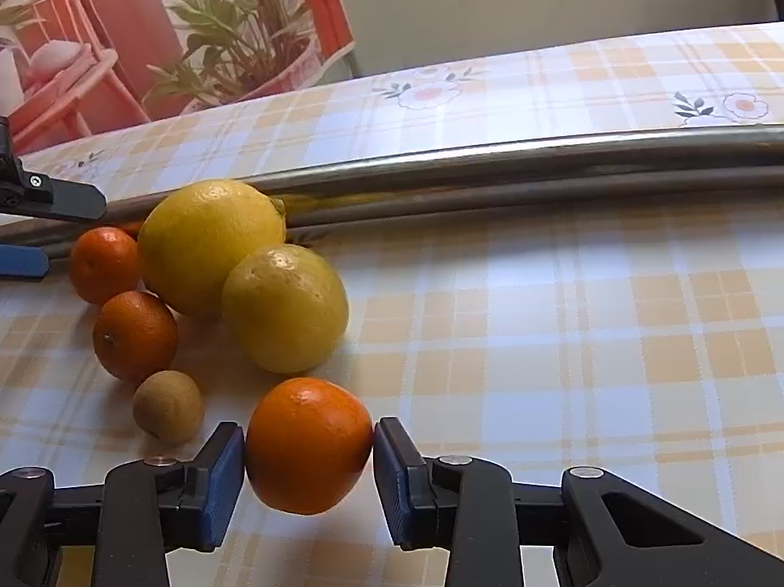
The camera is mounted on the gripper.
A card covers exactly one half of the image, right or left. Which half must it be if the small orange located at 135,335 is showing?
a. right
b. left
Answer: a.
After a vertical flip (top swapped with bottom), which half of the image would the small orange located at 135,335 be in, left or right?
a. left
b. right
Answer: a.
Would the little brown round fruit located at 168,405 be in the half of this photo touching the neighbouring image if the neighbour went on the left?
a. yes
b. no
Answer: a.
